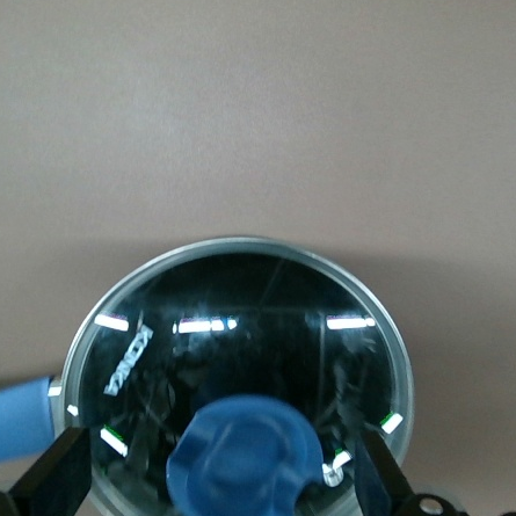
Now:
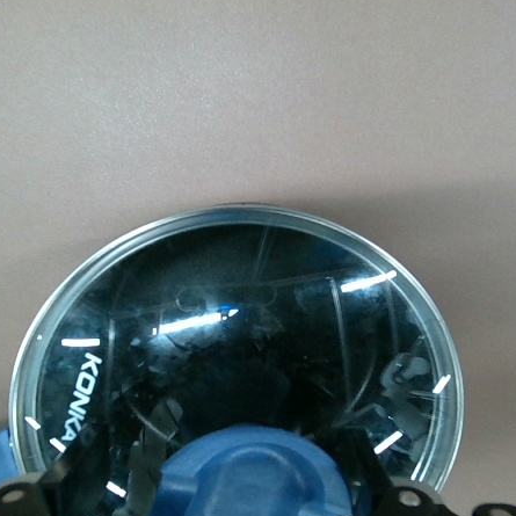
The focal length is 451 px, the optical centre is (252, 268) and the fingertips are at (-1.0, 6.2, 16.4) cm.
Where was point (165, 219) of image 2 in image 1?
[208, 240]
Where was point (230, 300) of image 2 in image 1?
[239, 316]
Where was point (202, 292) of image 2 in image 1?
[220, 305]
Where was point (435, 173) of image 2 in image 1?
[420, 247]
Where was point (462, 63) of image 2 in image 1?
[455, 167]
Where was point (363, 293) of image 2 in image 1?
[344, 332]
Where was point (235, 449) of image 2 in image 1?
[242, 412]
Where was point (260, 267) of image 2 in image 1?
[268, 293]
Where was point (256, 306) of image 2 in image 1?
[259, 325]
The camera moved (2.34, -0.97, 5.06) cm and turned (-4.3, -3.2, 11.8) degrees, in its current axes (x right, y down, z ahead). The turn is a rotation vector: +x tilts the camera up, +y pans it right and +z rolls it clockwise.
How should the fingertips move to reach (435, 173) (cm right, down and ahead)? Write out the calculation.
Same point in image 1: (420, 247)
Lens distortion: small
Corrected for the turn = (420, 247) rotated by (4.3, 3.2, -11.8) degrees = (439, 175)
Disparity in x = 439 − 435 = 4 px, too small to triangulate
Depth ≈ 24.2 cm
Right of the camera = (x − centre x) × depth ÷ focal length = (435 − 252) × 24.2 ÷ 451 = 9.8 cm
Down from the camera = (y − centre y) × depth ÷ focal length = (173 − 268) × 24.2 ÷ 451 = -5.1 cm
Offset = (right, down, depth) − fingertips = (9.8, -5.1, 24.2) − (-1.0, 6.2, 16.4) = (10.8, -11.3, 7.8) cm
Between the fingers? no
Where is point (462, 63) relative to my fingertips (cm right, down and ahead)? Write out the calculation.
Same point in image 1: (455, 167)
Lens distortion: small, but the shift is too small to rely on once the turn is undone
Depth ≈ 23.0 cm
Right of the camera ≈ 10.8 cm
Down from the camera ≈ -10.6 cm
Offset = (right, down, depth) − fingertips = (10.8, -10.6, 23.0) − (-1.0, 6.2, 16.4) = (11.8, -16.8, 6.6) cm
Between the fingers? no
